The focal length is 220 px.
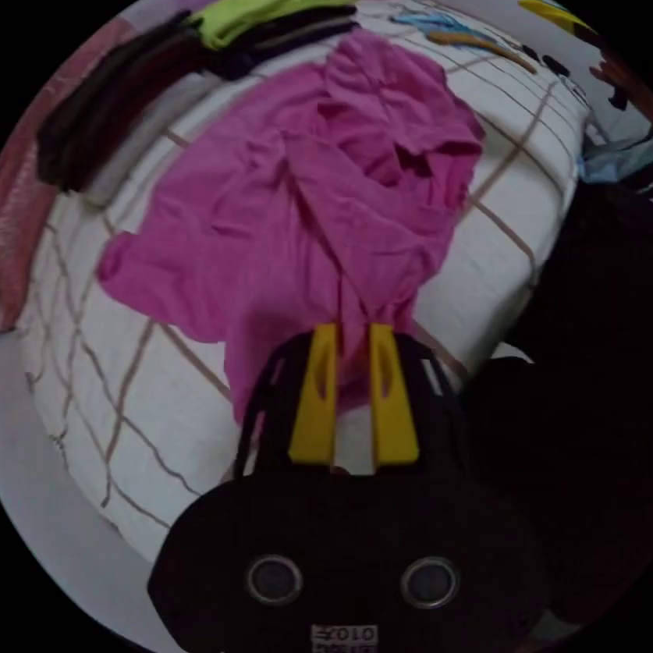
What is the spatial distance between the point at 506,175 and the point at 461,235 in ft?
0.498

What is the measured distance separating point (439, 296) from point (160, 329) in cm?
33.1

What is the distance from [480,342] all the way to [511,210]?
0.187m

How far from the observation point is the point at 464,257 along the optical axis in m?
0.206

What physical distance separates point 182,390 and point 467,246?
0.378m

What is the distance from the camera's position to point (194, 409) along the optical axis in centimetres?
23.0

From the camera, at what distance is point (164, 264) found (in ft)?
0.662

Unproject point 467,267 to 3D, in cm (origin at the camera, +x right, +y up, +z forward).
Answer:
(15.6, 6.7, 20.6)

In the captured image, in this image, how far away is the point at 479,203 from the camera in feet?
0.667

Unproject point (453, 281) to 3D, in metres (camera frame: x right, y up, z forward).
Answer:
(0.136, 0.050, 0.207)

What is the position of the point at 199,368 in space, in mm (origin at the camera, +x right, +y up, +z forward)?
(-148, -48, 229)

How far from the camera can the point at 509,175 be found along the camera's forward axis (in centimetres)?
19.7

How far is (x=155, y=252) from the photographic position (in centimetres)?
19.8

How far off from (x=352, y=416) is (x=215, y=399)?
0.156 metres

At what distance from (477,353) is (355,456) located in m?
0.184

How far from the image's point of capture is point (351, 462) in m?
0.222

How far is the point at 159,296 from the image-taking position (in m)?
0.202

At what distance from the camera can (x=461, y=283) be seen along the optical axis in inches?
8.15
